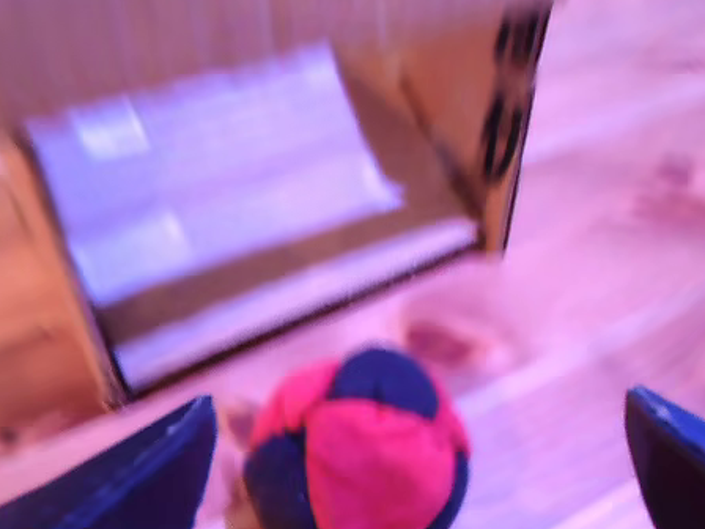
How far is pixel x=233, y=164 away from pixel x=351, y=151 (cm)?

4.6

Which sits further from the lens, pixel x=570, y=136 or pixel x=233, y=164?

pixel x=570, y=136

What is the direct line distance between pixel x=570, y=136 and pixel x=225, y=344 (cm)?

19.0

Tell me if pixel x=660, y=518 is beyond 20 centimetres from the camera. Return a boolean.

false

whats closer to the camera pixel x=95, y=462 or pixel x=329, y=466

pixel x=95, y=462

